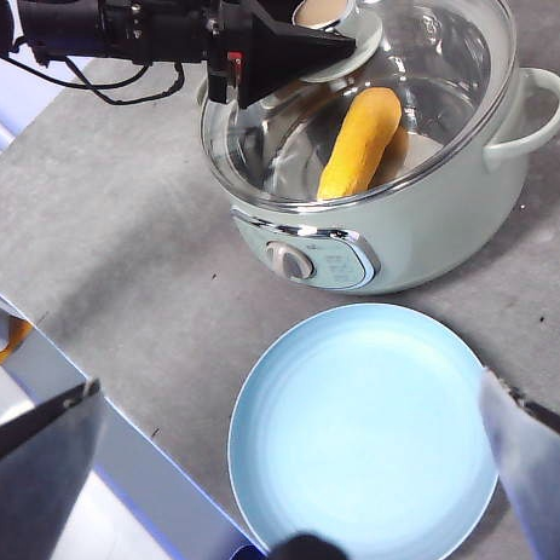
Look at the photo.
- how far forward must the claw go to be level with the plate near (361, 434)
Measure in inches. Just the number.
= 8.8
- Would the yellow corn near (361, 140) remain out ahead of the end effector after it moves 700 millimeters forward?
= No
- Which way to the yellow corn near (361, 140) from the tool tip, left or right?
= right
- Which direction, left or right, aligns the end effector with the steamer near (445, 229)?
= right
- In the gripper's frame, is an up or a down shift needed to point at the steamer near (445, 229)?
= down
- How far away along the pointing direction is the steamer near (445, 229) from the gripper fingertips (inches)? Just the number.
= 10.0
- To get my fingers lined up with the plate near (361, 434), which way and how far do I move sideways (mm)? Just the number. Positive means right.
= 48
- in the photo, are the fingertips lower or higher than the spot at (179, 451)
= Higher
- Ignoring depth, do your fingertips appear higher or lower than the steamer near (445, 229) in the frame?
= Lower
